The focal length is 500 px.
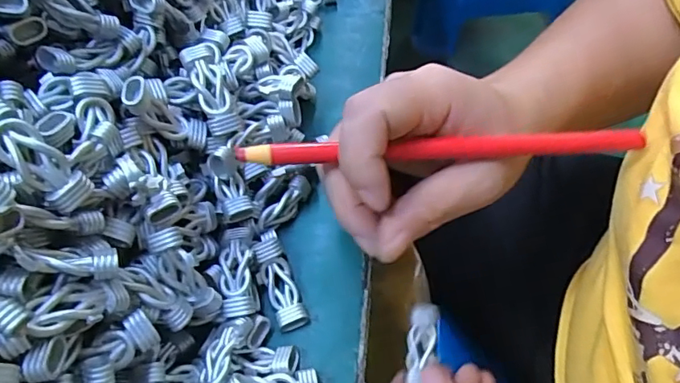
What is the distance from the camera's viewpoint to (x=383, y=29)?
34.0cm

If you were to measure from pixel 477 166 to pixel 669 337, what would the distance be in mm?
93

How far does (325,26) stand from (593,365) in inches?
10.38

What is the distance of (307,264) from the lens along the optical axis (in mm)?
263

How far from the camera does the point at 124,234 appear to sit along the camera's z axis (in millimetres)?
204

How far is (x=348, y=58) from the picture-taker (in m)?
0.332

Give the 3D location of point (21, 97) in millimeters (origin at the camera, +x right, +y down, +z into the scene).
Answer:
(-124, -36, 193)

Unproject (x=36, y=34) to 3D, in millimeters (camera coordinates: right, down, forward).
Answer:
(-133, -69, 219)

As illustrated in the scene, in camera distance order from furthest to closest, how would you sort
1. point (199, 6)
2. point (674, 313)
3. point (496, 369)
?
1. point (496, 369)
2. point (199, 6)
3. point (674, 313)

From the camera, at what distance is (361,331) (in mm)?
243

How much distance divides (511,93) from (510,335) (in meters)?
0.275

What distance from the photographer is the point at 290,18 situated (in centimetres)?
32.8

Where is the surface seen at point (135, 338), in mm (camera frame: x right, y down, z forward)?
(-78, 56, 191)

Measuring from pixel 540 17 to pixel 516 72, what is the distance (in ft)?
3.325

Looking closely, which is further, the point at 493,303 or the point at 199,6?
the point at 493,303

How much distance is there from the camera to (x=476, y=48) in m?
1.198

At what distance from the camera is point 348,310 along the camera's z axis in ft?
0.814

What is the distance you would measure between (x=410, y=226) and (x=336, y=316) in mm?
70

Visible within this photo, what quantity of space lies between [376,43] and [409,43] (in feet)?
3.160

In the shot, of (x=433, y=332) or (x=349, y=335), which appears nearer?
(x=349, y=335)

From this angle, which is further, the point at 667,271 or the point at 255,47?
the point at 255,47

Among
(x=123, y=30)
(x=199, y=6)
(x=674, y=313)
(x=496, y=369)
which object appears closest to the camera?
(x=674, y=313)

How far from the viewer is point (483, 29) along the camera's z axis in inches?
45.39
